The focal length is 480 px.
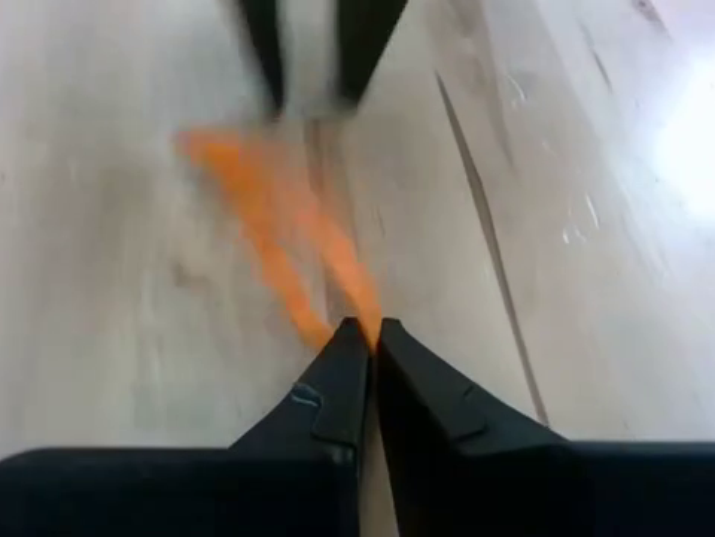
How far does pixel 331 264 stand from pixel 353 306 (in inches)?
0.47

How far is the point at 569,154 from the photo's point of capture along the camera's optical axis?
0.468ft

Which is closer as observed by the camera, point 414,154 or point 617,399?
point 617,399

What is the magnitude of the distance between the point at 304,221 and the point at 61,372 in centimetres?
6.5

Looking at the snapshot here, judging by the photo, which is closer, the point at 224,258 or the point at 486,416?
the point at 486,416

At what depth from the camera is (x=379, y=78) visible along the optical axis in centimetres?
14.8

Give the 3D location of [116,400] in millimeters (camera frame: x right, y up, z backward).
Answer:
(-51, -28, -100)

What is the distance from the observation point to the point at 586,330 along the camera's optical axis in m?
0.119

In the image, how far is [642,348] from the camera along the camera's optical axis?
0.119 meters

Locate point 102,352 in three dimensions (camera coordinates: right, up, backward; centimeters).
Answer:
(-5.6, -1.9, -10.3)

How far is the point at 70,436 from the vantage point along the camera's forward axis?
0.314 feet

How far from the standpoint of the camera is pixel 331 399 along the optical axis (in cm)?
7.0

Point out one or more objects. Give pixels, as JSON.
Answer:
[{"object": "orange rubber band", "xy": [282, 237]}]

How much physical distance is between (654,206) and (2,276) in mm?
169

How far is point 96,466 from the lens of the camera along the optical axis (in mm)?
33

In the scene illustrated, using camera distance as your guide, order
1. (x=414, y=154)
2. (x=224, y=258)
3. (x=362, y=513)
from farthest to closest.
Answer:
(x=414, y=154)
(x=224, y=258)
(x=362, y=513)

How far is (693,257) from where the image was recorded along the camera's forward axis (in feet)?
0.433

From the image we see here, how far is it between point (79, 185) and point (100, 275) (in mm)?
27
